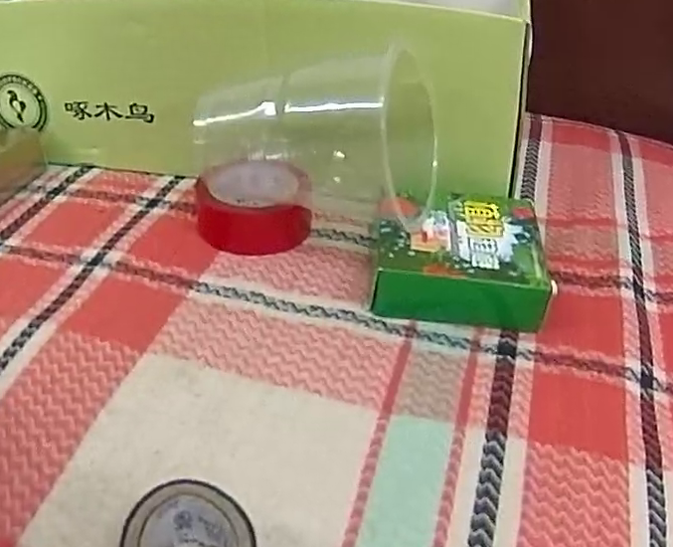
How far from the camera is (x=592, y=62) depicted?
16.25 inches

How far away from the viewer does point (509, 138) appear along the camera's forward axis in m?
0.281

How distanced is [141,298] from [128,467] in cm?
8.0

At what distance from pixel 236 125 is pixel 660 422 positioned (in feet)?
0.574

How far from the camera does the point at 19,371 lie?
217mm

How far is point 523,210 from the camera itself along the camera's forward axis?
283mm

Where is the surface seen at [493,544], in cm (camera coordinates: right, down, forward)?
(4.2, 6.6, 17.6)

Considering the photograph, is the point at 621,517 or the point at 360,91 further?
the point at 360,91

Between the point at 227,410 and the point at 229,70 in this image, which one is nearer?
the point at 227,410

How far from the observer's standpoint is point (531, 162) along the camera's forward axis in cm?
35.7

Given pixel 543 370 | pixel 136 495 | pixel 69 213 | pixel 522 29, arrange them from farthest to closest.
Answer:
pixel 69 213
pixel 522 29
pixel 543 370
pixel 136 495

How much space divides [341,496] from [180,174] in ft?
0.632

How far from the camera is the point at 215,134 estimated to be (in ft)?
0.870

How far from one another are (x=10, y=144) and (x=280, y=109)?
14.4cm

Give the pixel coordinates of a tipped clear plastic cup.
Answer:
(318, 126)

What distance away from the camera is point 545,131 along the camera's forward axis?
0.393m

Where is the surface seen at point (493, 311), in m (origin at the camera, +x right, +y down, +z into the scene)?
(0.054, 0.012, 0.250)

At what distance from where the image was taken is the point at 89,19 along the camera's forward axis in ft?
0.967
